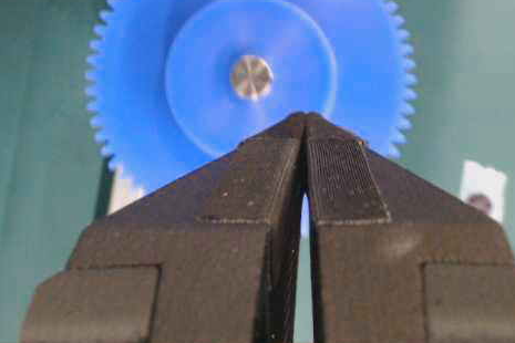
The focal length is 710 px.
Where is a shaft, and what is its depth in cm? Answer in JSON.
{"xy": [253, 78], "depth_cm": 20.3}
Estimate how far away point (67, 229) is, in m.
0.273
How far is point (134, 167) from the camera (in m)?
0.208
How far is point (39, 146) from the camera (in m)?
0.278
